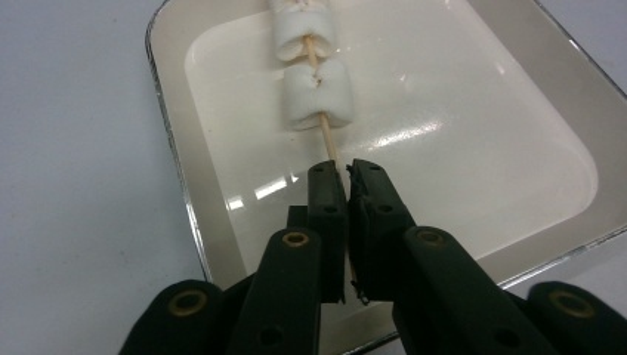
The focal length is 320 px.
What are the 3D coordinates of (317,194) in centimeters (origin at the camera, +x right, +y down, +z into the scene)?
(0.1, 0.4, 8.5)

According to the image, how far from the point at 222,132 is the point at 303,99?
35 millimetres

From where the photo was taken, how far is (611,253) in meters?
0.11

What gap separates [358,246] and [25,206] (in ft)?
0.41

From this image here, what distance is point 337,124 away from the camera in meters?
0.12

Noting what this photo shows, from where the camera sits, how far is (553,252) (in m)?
0.10

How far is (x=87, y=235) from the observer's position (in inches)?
4.49

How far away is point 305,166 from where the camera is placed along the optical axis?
0.12 metres

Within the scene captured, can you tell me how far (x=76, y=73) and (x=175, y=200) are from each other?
0.08 metres

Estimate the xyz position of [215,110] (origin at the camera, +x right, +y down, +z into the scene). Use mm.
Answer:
(-40, -28, 131)

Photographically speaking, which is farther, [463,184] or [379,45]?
[379,45]

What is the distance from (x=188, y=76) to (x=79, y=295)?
92 millimetres

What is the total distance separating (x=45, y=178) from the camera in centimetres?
12.3

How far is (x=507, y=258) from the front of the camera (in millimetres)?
105

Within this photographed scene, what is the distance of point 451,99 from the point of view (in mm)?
130

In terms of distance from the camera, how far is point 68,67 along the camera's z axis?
143 millimetres

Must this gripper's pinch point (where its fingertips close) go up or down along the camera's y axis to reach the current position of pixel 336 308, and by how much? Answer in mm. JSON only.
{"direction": "down", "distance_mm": 31}

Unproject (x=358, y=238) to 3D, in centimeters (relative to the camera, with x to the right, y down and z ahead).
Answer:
(1.1, 1.5, 8.1)

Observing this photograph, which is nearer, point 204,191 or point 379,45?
point 204,191

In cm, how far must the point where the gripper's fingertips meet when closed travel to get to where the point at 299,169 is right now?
1.9

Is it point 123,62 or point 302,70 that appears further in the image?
point 123,62

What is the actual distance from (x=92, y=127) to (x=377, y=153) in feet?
0.38

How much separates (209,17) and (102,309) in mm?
123

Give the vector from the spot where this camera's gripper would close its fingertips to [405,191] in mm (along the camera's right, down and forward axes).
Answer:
(24, -3, 3)

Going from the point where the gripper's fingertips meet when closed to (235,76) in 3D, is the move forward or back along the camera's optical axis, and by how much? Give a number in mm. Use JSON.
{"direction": "forward", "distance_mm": 23}
